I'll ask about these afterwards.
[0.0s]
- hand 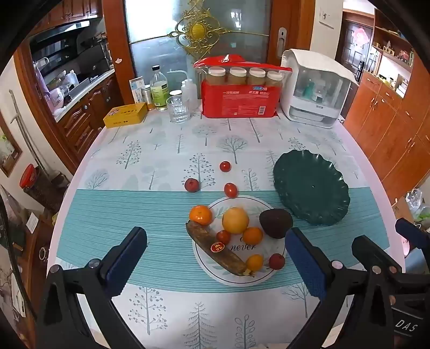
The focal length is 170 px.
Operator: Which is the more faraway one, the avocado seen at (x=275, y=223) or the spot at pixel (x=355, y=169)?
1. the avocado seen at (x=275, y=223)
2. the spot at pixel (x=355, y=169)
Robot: 2. the spot at pixel (x=355, y=169)
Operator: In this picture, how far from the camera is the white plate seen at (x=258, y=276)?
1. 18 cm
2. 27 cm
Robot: 2. 27 cm
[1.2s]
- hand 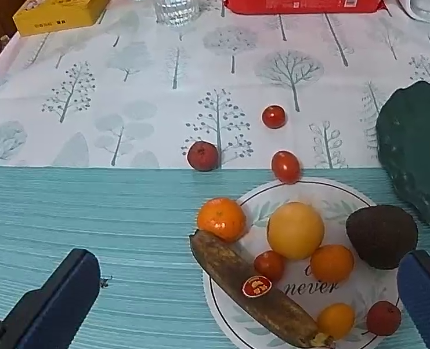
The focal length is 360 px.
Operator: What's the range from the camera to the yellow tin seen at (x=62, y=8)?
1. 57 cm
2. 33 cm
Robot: 1. 57 cm
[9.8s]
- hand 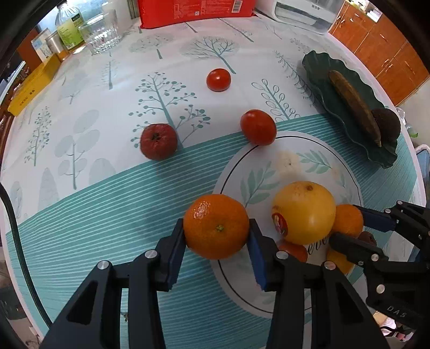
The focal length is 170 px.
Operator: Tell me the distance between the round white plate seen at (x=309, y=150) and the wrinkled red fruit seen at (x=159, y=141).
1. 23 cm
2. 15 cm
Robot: 2. 15 cm
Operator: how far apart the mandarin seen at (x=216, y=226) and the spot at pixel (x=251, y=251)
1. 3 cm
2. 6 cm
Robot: 1. 3 cm
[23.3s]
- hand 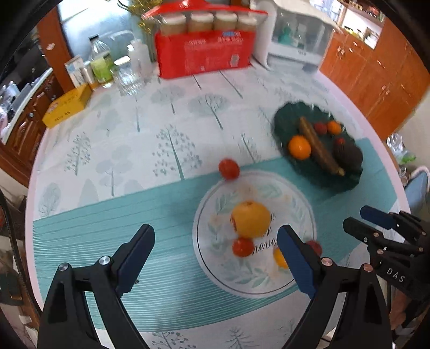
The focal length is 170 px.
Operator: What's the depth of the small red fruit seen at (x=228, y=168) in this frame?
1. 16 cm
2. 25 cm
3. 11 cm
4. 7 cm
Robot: 2. 25 cm
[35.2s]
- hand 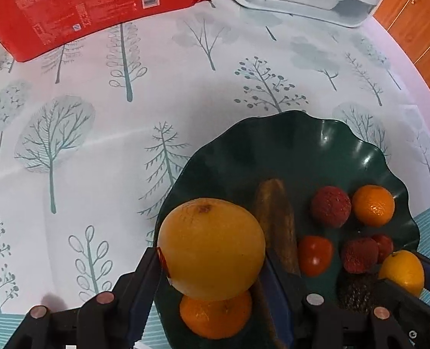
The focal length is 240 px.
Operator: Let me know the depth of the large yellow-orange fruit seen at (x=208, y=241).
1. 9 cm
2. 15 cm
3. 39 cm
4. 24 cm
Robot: 1. 9 cm
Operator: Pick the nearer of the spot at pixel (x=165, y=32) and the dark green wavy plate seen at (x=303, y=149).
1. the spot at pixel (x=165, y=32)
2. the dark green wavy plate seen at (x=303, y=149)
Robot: 2. the dark green wavy plate seen at (x=303, y=149)
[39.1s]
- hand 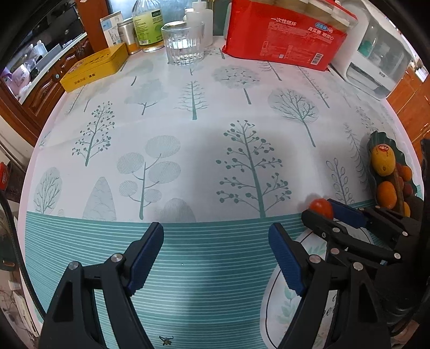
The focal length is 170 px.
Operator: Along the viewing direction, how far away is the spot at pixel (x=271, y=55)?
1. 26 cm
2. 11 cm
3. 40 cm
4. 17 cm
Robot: 1. 26 cm
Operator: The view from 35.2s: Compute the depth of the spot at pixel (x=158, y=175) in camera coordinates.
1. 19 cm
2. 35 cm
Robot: 1. 19 cm
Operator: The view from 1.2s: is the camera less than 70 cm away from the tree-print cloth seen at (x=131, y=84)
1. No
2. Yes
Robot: 2. Yes
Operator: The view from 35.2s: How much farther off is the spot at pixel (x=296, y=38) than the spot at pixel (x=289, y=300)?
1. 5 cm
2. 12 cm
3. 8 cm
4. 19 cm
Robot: 4. 19 cm
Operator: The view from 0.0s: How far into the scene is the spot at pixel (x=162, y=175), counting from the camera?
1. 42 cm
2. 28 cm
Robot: 1. 42 cm
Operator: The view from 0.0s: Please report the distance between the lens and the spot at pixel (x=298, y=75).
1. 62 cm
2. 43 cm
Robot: 2. 43 cm
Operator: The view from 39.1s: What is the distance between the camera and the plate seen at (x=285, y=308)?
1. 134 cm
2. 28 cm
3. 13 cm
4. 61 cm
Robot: 3. 13 cm
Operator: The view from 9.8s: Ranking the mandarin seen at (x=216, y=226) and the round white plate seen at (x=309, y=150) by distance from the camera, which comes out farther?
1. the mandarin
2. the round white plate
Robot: 2. the round white plate
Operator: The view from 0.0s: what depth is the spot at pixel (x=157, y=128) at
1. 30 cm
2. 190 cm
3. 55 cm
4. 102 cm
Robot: 3. 55 cm
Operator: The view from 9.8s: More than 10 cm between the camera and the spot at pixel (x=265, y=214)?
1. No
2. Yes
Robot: 2. Yes
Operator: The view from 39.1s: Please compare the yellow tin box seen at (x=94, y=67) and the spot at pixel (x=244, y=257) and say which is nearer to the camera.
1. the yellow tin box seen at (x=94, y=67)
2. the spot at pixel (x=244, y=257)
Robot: 2. the spot at pixel (x=244, y=257)
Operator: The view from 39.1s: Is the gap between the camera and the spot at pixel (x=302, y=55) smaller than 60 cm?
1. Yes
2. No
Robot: 1. Yes
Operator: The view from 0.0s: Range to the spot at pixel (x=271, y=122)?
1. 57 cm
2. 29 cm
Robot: 1. 57 cm
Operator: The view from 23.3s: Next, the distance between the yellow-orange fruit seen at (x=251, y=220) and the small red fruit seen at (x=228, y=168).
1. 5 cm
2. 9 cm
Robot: 2. 9 cm
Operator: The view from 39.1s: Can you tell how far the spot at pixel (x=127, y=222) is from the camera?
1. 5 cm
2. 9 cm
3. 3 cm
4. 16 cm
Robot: 4. 16 cm
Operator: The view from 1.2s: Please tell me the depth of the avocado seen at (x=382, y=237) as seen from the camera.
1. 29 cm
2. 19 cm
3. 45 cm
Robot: 1. 29 cm
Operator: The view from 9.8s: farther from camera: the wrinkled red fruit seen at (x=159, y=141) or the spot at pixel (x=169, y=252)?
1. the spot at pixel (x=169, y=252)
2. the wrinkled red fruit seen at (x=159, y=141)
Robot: 2. the wrinkled red fruit seen at (x=159, y=141)
